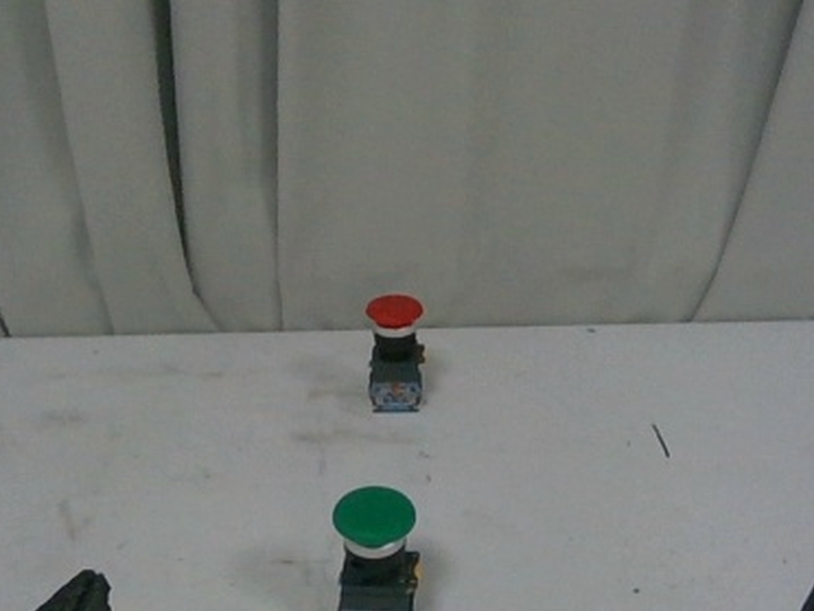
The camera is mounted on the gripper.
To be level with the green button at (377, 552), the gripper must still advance 9 inches.
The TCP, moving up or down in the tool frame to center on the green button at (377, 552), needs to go 8 inches down.
